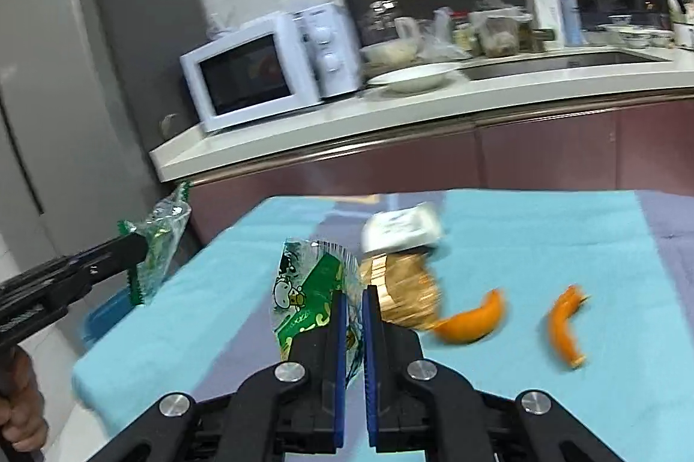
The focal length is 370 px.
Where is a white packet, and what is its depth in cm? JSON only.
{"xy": [402, 230], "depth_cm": 34.9}
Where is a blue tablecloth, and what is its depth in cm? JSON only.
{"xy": [618, 275], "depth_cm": 25.0}
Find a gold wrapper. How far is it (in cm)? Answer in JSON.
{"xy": [405, 293], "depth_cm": 29.5}
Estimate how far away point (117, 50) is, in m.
0.71
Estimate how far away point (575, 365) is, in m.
0.20
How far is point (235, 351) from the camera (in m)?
0.31
